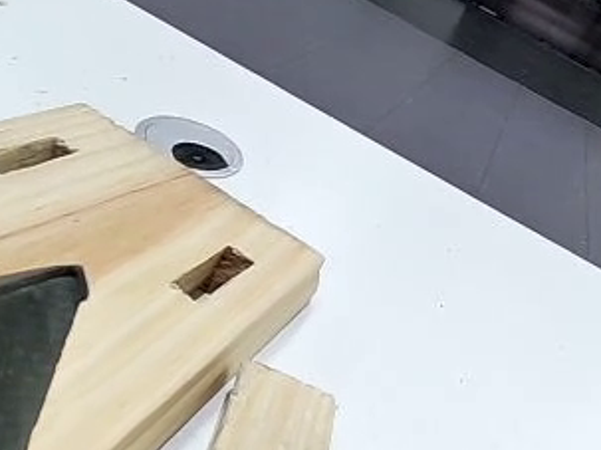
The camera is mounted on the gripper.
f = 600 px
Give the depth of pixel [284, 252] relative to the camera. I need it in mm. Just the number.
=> 258
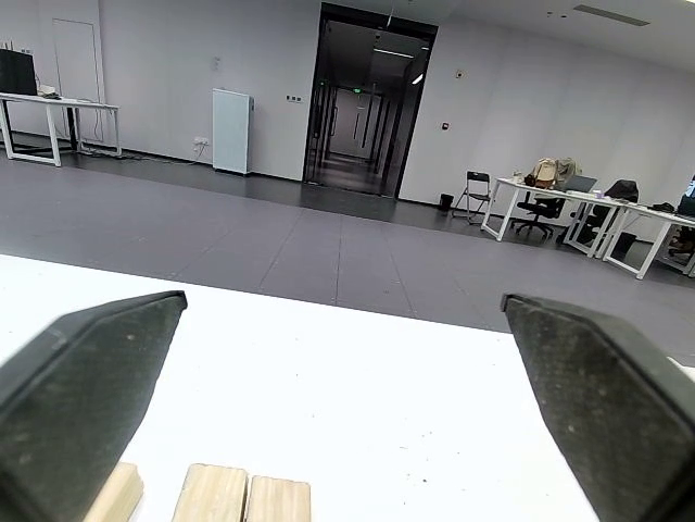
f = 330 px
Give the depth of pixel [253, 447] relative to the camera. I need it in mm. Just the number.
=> 255
